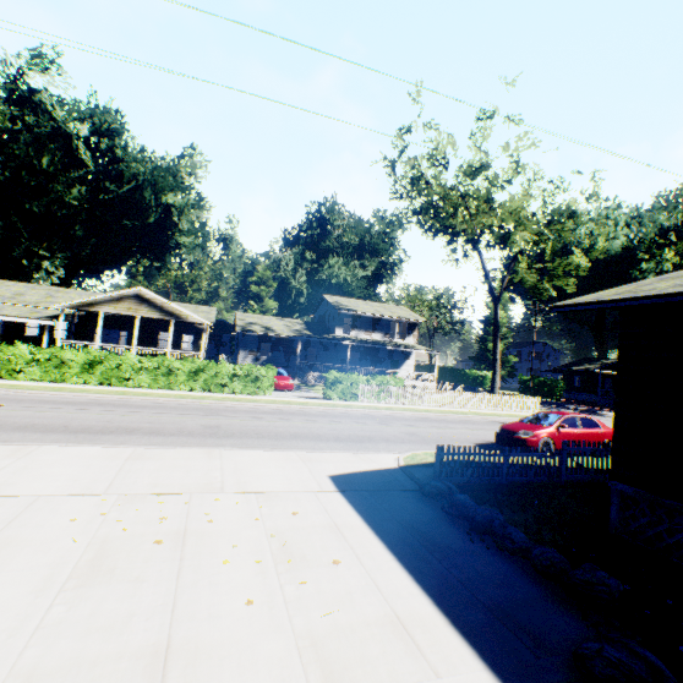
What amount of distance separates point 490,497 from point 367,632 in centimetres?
599

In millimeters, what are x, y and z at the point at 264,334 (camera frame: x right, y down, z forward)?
(-8011, -711, 41260)

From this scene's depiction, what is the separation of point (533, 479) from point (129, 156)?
208 feet

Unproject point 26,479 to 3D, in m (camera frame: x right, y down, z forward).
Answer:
(-6.07, 2.65, 7.66)

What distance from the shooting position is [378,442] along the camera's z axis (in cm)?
1421

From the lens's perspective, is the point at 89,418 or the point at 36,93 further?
the point at 36,93

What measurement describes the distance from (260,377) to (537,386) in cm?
4091

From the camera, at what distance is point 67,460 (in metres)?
8.85

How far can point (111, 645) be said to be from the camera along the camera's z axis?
12.6 ft

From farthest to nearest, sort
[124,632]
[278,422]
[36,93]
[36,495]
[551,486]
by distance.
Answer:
[36,93] → [278,422] → [551,486] → [36,495] → [124,632]

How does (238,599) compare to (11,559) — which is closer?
(238,599)

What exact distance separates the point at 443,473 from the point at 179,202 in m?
59.6

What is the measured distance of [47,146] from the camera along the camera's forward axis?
50453 millimetres

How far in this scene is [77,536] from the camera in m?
5.79

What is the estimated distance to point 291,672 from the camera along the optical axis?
3724mm

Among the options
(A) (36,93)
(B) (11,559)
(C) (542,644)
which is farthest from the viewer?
(A) (36,93)

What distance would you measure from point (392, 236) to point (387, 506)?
60.0 meters

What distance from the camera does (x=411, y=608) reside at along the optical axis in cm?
484

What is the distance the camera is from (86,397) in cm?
1786

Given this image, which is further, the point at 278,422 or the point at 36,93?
the point at 36,93

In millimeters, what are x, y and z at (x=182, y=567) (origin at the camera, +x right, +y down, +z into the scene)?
(-2105, 3004, 5268)

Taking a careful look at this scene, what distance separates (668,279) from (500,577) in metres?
6.73

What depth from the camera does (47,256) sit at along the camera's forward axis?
5490 centimetres
